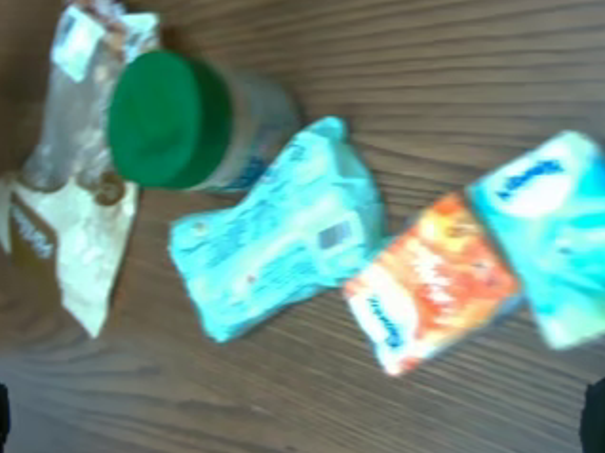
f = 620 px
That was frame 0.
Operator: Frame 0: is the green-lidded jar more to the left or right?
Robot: left
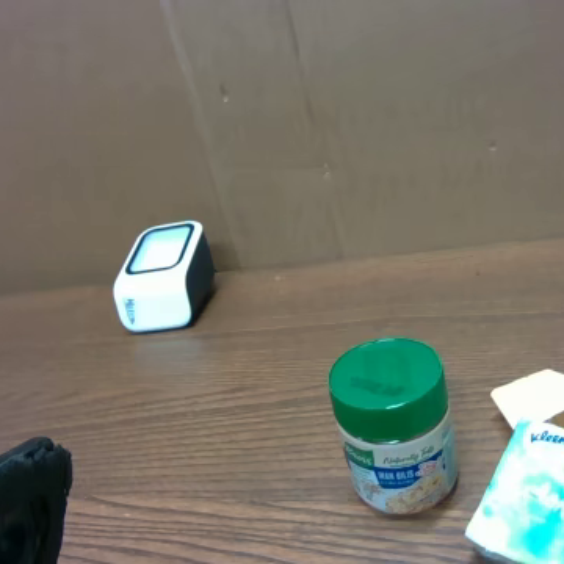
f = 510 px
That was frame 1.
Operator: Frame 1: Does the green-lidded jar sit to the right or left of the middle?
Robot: right
